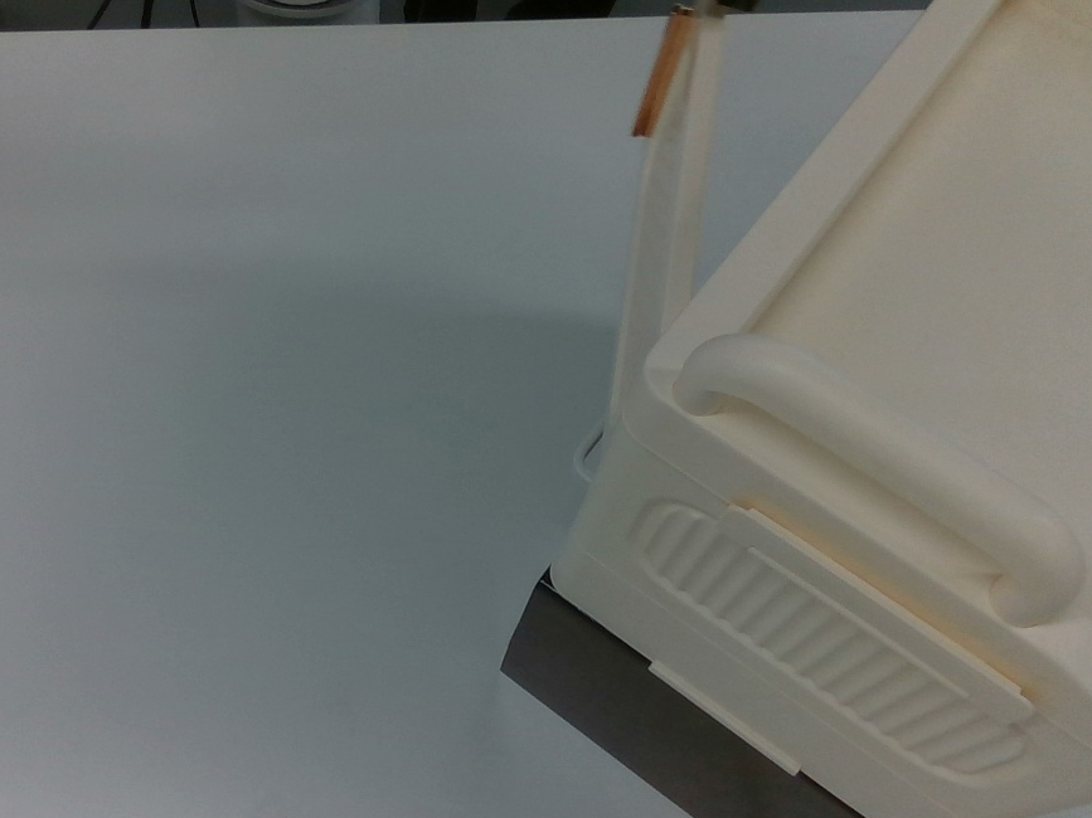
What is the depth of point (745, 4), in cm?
57.1
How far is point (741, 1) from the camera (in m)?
0.568
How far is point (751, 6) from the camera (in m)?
0.571
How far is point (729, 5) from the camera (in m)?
0.573
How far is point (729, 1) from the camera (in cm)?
57.0
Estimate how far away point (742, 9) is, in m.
0.577
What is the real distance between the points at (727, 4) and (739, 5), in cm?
0.8
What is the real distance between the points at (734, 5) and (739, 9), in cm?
0.8
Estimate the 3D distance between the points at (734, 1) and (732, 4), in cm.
0.3
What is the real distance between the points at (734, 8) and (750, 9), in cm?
0.9
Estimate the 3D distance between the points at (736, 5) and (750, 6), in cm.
0.8
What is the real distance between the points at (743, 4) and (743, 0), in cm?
0.2
